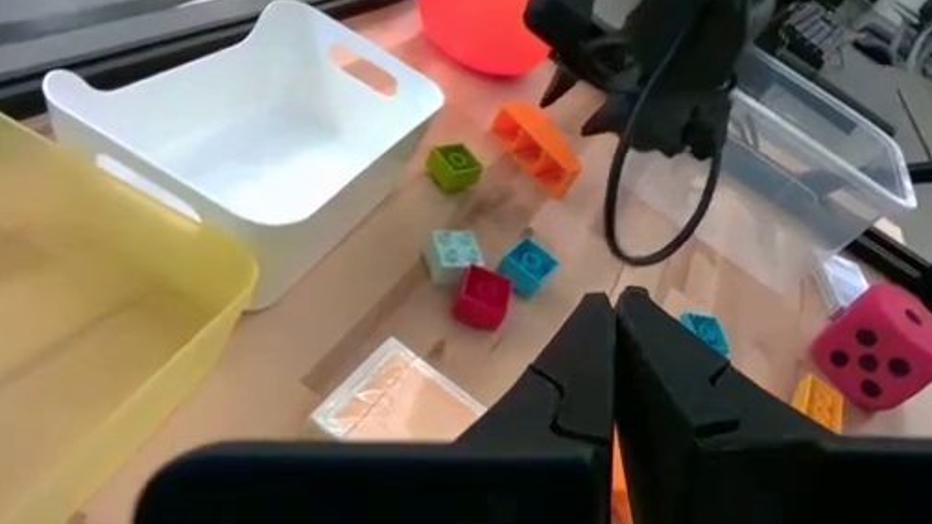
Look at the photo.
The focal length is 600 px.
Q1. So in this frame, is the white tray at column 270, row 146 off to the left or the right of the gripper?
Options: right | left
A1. left

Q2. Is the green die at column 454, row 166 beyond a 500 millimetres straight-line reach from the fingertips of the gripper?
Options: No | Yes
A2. No

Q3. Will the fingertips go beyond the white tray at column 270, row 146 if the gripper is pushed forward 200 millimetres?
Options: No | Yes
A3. No

